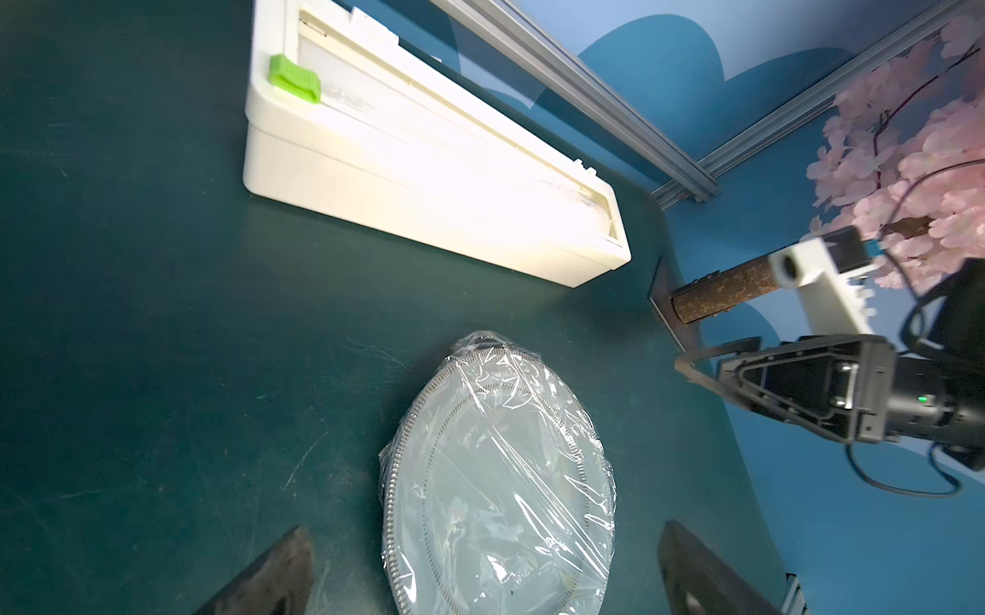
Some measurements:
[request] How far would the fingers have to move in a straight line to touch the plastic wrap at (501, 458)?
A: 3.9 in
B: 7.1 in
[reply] B
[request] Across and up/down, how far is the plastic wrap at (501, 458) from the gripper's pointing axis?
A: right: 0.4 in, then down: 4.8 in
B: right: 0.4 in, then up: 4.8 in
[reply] A
